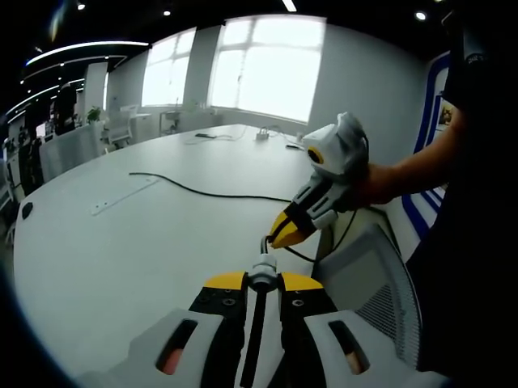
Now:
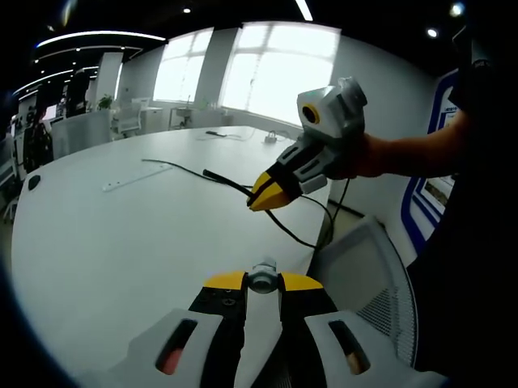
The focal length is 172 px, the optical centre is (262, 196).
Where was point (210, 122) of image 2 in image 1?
[200, 123]
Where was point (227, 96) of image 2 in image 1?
[215, 95]
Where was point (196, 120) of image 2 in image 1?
[185, 122]
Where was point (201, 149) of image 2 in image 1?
[191, 153]
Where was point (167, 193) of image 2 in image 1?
[156, 209]
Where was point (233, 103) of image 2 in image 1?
[222, 101]
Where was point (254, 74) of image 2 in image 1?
[241, 71]
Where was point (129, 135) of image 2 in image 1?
[120, 145]
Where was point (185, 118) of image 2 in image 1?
[175, 121]
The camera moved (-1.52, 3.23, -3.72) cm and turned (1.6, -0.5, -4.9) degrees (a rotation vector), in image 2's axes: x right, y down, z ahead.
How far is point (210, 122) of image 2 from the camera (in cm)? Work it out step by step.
In image 1: (200, 123)
Lens distortion: too large to triangulate
Depth ≈ 173.0 cm
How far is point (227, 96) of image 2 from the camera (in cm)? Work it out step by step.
In image 1: (215, 95)
Lens distortion: too large to triangulate
Depth ≈ 278.1 cm
